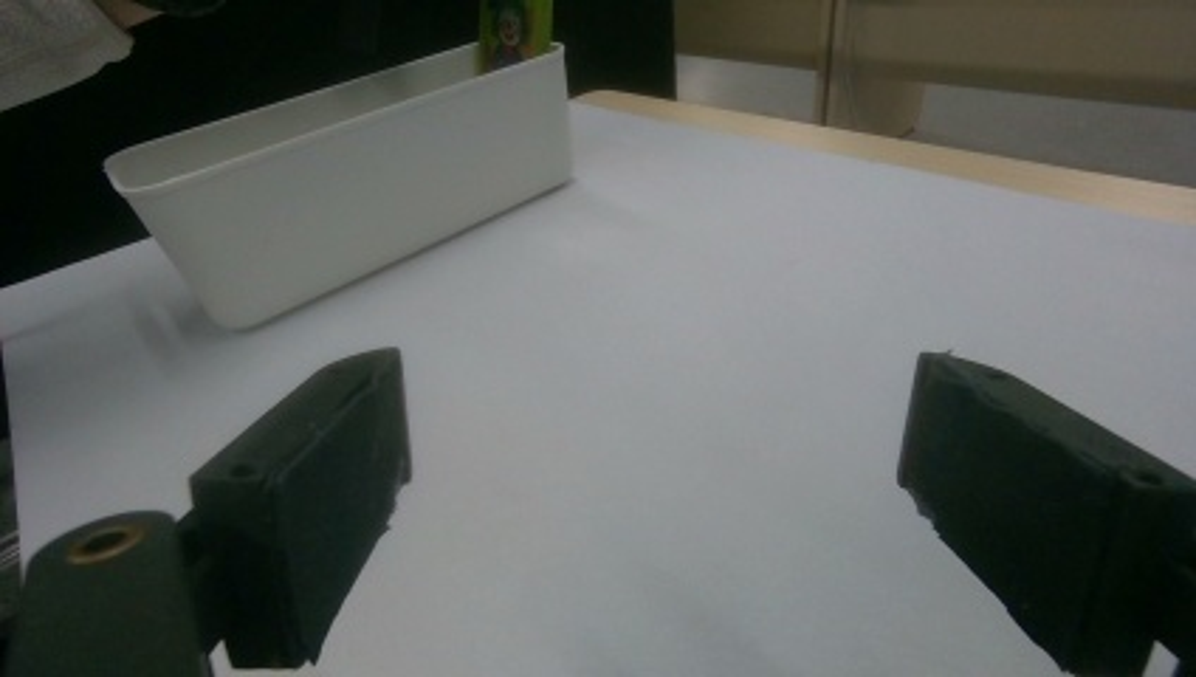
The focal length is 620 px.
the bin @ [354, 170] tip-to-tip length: 25.7 cm
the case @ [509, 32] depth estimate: 42.2 cm
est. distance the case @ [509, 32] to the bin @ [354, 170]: 15.6 cm
